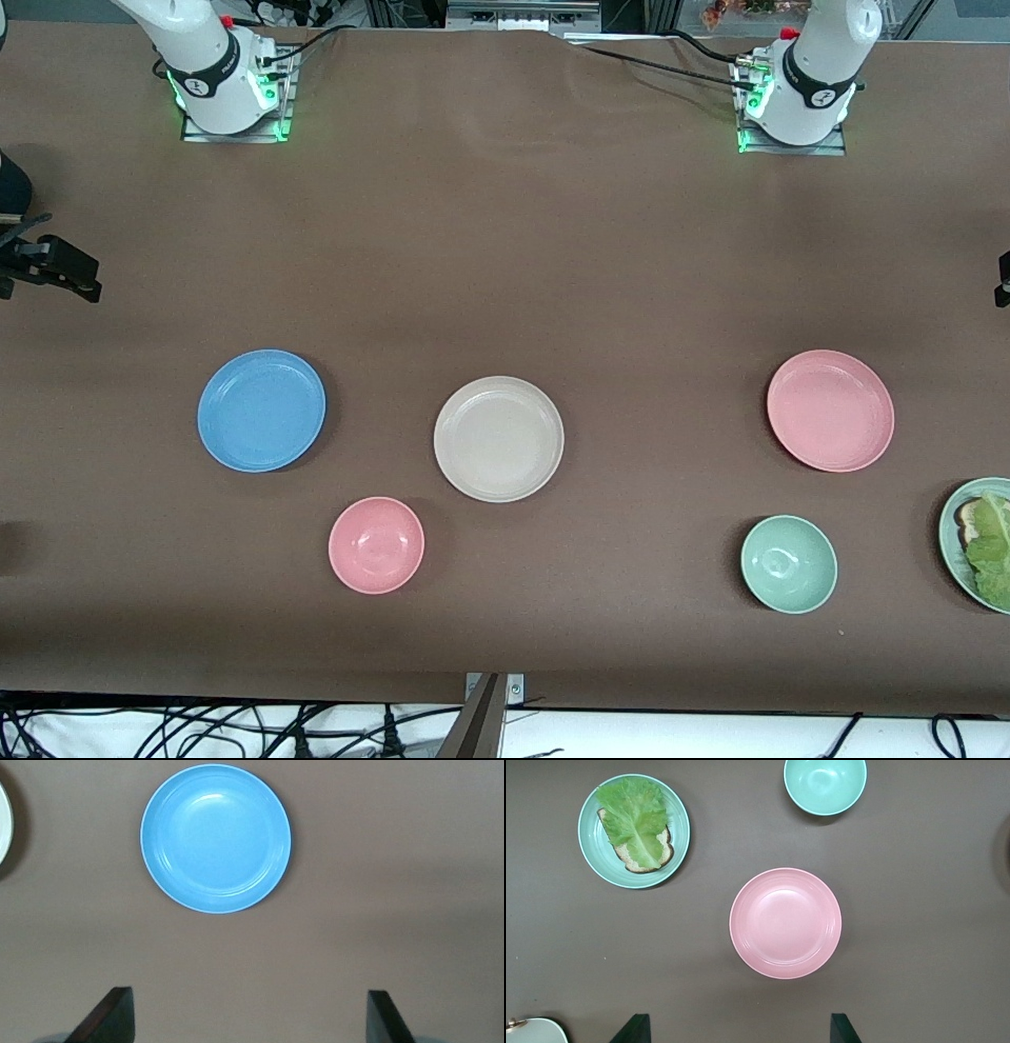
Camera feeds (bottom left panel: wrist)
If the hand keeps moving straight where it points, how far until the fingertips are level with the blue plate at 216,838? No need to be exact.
38 cm.
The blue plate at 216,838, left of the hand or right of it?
Left.
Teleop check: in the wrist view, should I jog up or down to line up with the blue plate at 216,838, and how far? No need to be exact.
4 cm up.
